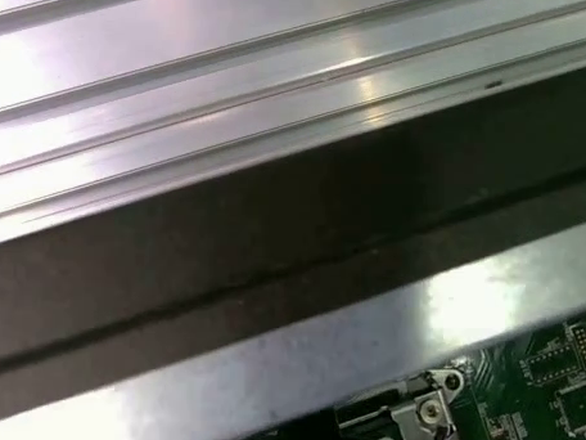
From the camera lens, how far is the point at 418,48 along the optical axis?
0.738ft

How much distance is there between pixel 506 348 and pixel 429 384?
34 millimetres

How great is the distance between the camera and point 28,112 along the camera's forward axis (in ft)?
0.66

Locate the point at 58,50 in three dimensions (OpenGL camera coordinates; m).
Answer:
(-0.097, 0.070, -0.205)

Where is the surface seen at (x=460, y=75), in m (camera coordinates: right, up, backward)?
(0.074, 0.064, -0.225)

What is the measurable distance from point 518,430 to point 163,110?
18.6 centimetres

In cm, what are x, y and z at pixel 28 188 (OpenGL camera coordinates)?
(-10.7, 1.3, -20.2)

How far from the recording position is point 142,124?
20.9 centimetres

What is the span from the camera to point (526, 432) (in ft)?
0.63

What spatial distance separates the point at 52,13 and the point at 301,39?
4.14 inches

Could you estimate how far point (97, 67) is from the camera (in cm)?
20.7

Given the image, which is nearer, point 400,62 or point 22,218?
point 22,218

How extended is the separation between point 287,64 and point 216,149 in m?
0.05

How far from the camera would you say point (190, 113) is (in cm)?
21.1

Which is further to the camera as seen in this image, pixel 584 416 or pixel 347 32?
pixel 347 32

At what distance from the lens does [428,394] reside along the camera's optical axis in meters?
0.18

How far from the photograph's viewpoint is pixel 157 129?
0.21 meters

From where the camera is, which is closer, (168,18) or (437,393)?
(437,393)

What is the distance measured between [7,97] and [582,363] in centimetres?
25.0

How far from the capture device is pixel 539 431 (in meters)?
0.19

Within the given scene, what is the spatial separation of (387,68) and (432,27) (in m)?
0.03
